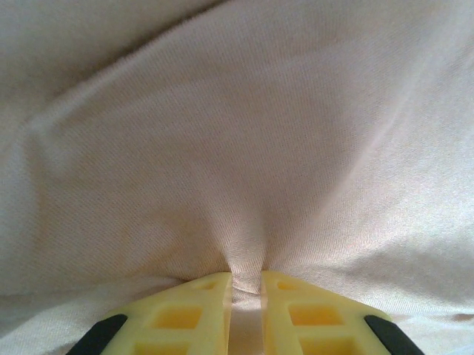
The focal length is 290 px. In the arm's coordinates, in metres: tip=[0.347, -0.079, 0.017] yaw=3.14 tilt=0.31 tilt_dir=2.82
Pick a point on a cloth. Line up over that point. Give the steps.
Cloth: at (290, 137)
Spot straight below the gripper: (244, 287)
Offset right in the picture ≈ 0.011 m
Offset up in the picture ≈ 0.051 m
Picture right, in the arm's axes = (cos(yaw), sin(yaw)) = (cos(3.14), sin(3.14)) = (-1.000, 0.002)
Picture up, in the arm's axes = (-sin(yaw), cos(yaw)) = (-0.002, -1.000)
Move = offset right × picture right + offset up × picture up = 0.011 × (-1.000, 0.002) + 0.051 × (-0.002, -1.000) = (-0.011, -0.051) m
Goal = tip + move = (0.347, -0.079) + (-0.011, -0.051) = (0.336, -0.130) m
Length of the move = √((-0.011)² + (-0.051)²) = 0.052 m
Already lined up (within 0.02 m)? 0.052 ≥ 0.02, so no
